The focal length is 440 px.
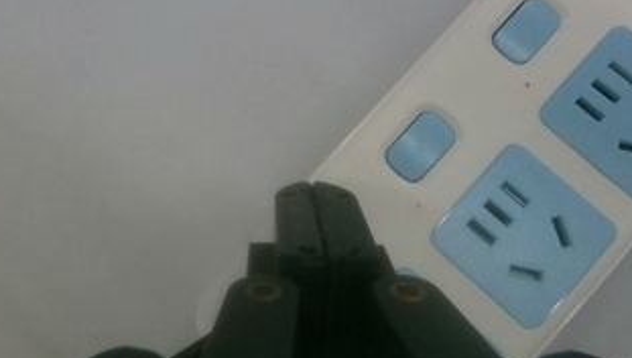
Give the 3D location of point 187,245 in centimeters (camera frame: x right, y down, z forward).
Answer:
(-4.1, 2.1, 13.8)

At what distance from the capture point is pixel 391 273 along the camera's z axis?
0.080 meters

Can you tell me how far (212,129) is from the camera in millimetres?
144

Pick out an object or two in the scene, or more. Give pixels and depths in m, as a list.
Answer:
- blue rocker switch (419, 143): 0.117 m
- blue socket (523, 234): 0.115 m

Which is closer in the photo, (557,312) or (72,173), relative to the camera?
(557,312)

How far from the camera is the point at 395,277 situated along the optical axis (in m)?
0.077

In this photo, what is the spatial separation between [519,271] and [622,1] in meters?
0.077

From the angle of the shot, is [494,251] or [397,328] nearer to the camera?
[397,328]

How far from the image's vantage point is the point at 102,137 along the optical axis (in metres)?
0.140

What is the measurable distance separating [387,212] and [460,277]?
24 millimetres

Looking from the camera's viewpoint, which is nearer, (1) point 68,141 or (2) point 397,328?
(2) point 397,328

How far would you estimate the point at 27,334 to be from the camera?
13.0 cm

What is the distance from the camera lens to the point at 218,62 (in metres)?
0.147

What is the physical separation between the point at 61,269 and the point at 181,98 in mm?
68

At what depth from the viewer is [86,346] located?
0.430ft

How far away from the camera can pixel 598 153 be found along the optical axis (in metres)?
0.119

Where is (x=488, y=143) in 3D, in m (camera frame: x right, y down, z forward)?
(0.044, -0.009, 0.118)

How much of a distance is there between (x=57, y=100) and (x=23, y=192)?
3.3 cm
